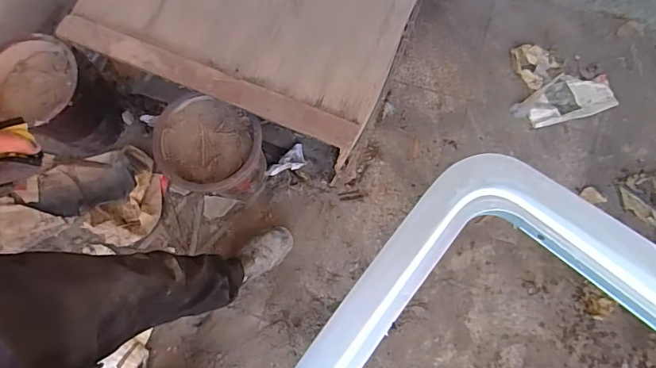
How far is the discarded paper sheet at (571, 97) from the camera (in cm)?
138.7
